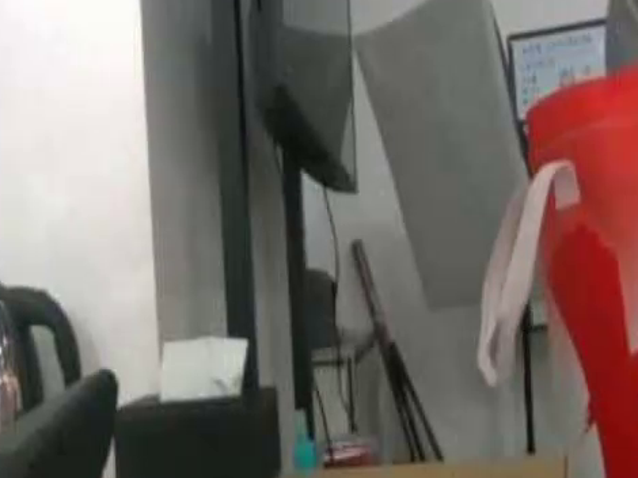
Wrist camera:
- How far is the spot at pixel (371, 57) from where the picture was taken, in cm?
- 198.1cm
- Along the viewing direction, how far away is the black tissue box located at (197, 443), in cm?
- 83.8cm
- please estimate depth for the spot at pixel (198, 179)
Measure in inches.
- 45.5in
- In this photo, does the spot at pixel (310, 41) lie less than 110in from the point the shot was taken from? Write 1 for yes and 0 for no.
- 1
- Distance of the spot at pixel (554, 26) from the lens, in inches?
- 111.1in
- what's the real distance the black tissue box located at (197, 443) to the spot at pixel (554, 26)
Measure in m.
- 2.445m
